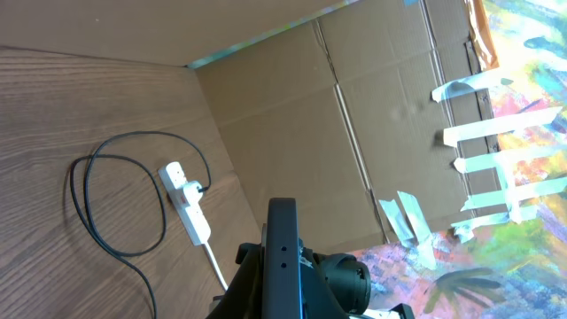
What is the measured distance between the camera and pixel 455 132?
0.910 meters

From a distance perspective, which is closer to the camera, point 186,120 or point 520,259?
point 186,120

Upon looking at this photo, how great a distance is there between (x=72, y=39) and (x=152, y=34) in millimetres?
145

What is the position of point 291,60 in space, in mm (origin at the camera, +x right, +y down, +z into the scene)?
(22, -320, 929)

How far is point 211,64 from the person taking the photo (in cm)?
97.2

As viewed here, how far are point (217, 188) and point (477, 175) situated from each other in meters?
0.839

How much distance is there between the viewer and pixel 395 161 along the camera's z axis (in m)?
0.956

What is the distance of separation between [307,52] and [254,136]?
327 mm

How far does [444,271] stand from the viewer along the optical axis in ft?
3.382

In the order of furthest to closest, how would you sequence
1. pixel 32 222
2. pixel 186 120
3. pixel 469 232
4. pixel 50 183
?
pixel 469 232 → pixel 186 120 → pixel 50 183 → pixel 32 222

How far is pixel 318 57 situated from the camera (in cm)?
91.4

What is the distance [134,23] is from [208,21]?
0.543ft

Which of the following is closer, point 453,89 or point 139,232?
point 139,232

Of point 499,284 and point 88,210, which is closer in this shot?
point 88,210

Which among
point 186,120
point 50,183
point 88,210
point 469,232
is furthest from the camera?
point 469,232

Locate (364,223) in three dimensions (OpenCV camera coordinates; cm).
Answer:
(28.5, 22.7, 102.3)

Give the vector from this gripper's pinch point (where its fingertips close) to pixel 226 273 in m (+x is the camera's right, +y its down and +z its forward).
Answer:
(-0.158, 0.278, 0.695)

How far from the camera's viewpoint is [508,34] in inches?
32.70

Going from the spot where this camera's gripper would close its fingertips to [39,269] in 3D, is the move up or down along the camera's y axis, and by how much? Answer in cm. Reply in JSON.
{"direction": "down", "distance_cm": 10.9}

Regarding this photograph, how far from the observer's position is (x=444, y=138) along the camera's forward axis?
919 mm

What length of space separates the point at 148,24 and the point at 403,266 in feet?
3.517

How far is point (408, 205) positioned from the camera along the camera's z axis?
38.78 inches

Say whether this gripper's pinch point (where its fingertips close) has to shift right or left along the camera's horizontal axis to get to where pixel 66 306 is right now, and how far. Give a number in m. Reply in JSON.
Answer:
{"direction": "left", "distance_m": 0.295}

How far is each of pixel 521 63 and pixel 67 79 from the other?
3.749 ft

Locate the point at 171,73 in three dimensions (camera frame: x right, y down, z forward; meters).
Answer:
(-0.330, -0.251, 0.838)

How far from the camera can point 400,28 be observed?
86.6cm

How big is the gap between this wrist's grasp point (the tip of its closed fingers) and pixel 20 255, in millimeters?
429
